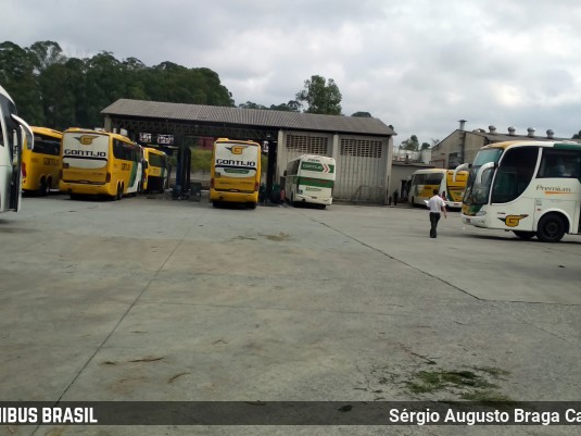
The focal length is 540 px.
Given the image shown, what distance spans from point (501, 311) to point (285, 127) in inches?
1379

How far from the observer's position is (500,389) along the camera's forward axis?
4385 mm

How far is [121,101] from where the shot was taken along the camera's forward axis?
4265 cm

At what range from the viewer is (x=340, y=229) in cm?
1891

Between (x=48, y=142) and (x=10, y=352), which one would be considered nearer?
(x=10, y=352)

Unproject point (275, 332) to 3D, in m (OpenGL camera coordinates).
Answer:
(-0.16, -1.22, -5.75)

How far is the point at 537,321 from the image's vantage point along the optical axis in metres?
6.80

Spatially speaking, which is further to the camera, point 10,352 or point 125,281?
point 125,281

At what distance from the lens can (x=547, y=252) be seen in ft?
49.9

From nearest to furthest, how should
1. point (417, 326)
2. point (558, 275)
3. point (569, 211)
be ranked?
point (417, 326), point (558, 275), point (569, 211)

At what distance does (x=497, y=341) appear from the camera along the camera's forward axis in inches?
227

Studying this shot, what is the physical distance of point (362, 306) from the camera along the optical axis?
7188mm

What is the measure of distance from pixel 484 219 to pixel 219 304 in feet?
46.0

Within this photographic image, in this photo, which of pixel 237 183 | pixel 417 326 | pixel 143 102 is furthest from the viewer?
pixel 143 102

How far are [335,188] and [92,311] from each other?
37.3 m

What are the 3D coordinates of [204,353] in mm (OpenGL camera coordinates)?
(-795, -1257, -4950)

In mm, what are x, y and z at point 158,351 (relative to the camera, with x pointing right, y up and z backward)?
(-1228, -1237, -4946)

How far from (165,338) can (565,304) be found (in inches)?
230

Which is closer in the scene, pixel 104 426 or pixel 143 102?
pixel 104 426

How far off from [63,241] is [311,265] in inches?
215

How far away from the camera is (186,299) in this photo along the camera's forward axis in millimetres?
7096

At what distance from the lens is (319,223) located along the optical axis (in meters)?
21.3

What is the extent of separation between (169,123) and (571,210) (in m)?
28.9
